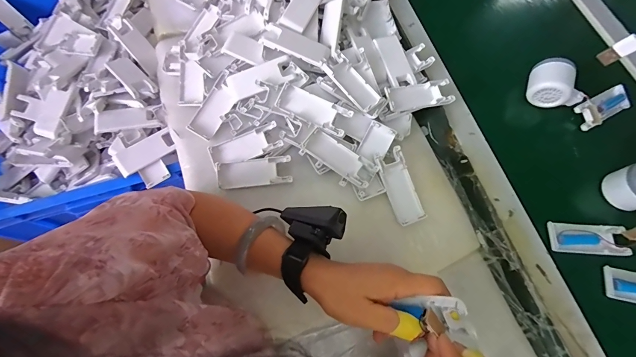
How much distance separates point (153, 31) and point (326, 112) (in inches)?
14.92

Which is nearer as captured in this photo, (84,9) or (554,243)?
(554,243)

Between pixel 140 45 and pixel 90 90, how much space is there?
0.367 ft

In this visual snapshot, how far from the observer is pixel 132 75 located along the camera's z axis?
1.694ft

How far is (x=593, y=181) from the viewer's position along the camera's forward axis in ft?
1.557

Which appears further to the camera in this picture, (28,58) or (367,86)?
(28,58)

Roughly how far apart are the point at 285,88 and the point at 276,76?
0.097 feet

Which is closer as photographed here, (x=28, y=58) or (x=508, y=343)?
(x=508, y=343)

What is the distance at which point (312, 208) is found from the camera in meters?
0.346

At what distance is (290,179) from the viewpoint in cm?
43.9

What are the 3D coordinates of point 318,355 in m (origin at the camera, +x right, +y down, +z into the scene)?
(0.001, 0.213, 0.376)

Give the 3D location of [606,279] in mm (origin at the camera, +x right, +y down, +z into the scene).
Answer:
(375, 132, 407)

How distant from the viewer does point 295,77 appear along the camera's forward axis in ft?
1.504

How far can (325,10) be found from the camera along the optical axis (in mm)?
502

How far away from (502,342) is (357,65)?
1.367 ft

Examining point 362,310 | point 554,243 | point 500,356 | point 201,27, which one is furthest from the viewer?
point 201,27

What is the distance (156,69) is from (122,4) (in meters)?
0.198

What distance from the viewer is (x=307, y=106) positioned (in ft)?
1.457

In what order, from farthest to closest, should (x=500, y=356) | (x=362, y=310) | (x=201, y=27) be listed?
1. (x=201, y=27)
2. (x=500, y=356)
3. (x=362, y=310)

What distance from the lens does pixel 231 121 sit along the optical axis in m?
0.474

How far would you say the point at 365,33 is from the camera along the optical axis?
51.2 centimetres

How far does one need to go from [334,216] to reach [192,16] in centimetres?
43.8

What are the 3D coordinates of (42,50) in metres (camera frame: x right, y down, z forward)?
(-0.507, -0.236, 0.575)
